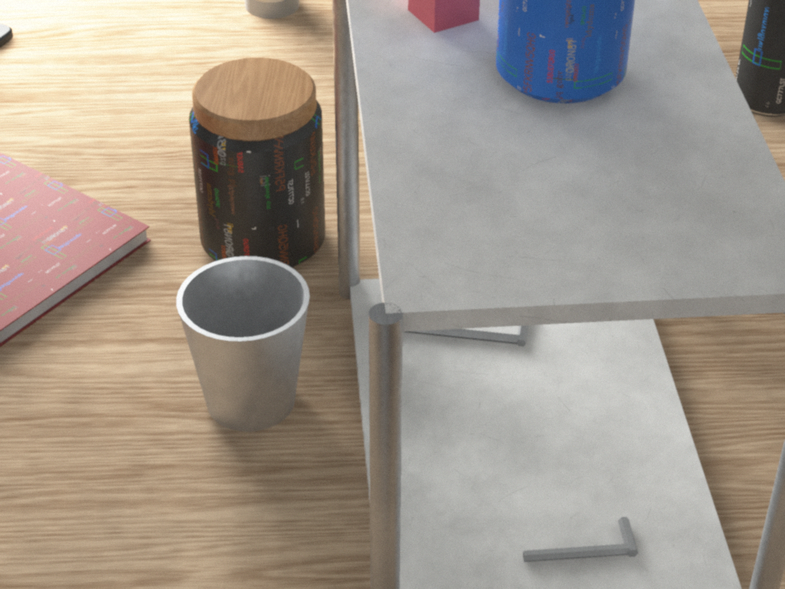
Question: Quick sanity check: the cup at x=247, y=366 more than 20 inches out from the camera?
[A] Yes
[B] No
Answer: [A] Yes

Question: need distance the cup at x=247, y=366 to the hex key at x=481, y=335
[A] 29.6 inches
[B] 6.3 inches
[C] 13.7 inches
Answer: [B] 6.3 inches

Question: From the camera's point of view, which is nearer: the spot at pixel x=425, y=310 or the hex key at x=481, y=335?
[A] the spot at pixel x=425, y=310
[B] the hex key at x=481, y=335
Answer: [A] the spot at pixel x=425, y=310

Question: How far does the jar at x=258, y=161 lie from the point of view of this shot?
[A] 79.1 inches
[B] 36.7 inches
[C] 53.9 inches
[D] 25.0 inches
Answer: [B] 36.7 inches

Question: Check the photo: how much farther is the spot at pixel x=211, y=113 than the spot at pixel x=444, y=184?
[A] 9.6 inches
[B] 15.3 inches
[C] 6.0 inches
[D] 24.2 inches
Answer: [A] 9.6 inches

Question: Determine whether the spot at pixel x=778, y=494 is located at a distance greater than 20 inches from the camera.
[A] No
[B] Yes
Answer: [B] Yes

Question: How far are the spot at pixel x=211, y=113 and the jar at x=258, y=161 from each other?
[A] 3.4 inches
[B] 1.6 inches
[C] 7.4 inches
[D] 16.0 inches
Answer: [B] 1.6 inches

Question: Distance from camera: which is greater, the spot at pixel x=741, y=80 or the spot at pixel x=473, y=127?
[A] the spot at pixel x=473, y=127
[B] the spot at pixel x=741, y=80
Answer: [B] the spot at pixel x=741, y=80

